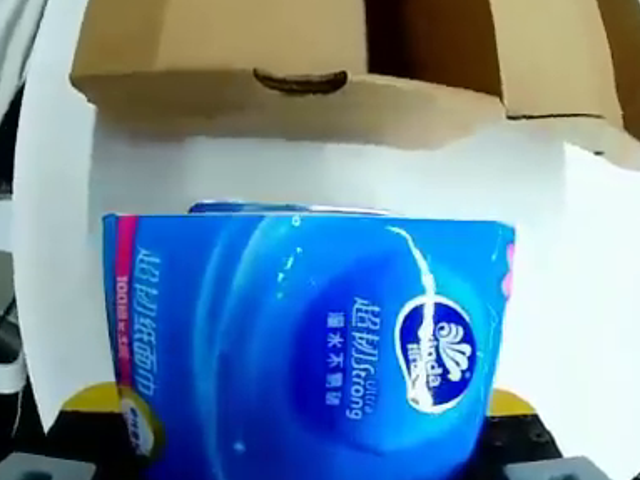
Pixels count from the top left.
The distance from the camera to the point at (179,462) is 5.9 centimetres.
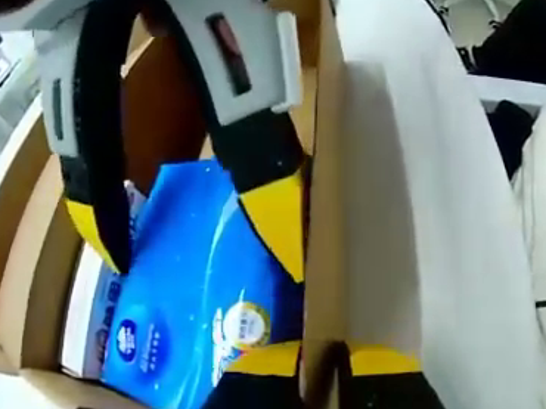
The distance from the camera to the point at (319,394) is 8.9 centimetres.
